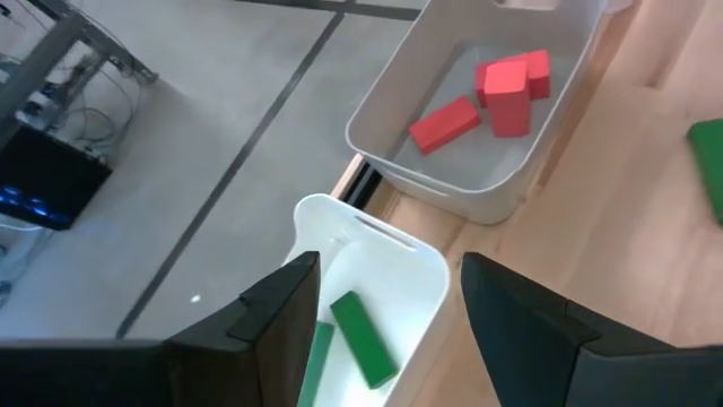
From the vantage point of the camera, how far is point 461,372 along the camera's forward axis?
0.265m

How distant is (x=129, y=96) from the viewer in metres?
2.444

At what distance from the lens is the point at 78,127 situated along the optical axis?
7.742 feet

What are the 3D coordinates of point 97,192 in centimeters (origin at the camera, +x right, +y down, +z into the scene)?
(-156.5, -8.1, 212.8)

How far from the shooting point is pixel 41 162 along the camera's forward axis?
6.153 feet

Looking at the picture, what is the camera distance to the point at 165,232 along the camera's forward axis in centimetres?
175.2

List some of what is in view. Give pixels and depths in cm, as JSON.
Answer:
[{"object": "white tray", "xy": [408, 266], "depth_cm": 31.0}]

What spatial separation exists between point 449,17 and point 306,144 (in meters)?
1.304

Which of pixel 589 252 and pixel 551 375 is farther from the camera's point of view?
pixel 589 252

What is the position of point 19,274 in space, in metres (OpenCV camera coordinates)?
(-2.037, 0.400, 2.143)

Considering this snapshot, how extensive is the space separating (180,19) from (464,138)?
3.036 m

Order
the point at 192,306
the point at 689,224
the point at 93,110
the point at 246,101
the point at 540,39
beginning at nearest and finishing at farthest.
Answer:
the point at 689,224
the point at 540,39
the point at 192,306
the point at 246,101
the point at 93,110

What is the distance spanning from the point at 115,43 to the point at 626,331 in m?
2.908

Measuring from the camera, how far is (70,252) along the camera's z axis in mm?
2013

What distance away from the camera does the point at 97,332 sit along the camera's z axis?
1659 mm

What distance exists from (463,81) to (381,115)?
0.334 feet

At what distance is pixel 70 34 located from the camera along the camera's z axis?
2034 mm

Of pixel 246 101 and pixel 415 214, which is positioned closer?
pixel 415 214
